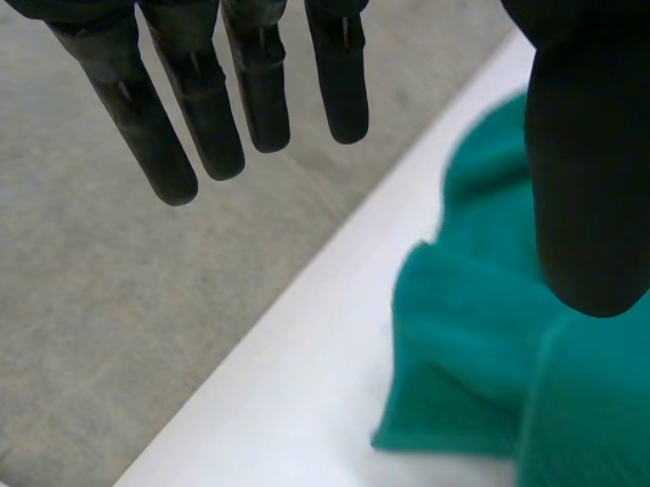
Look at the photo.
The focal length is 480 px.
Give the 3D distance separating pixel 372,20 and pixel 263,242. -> 38.6 cm
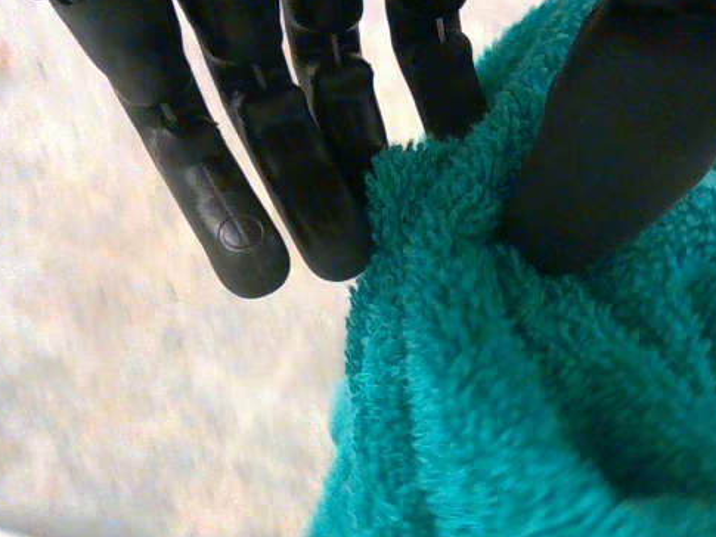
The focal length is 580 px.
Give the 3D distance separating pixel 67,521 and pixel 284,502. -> 15.4 cm
